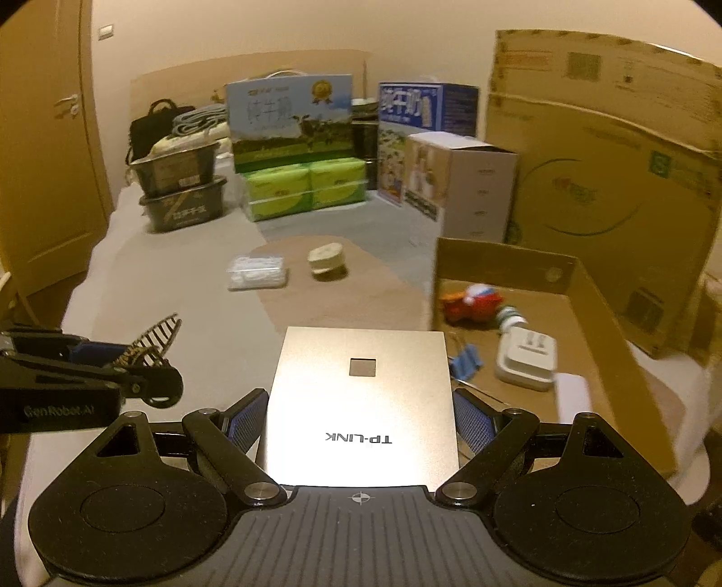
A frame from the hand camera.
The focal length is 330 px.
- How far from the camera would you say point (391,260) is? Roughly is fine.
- 51 cm or so.
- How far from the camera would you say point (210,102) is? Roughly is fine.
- 131 cm or so.
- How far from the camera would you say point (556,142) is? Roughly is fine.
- 37 cm or so.
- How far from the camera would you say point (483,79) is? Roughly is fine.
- 103 cm or so.
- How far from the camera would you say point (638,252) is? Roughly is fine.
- 31 cm or so.
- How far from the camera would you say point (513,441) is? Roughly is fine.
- 7 cm or so.
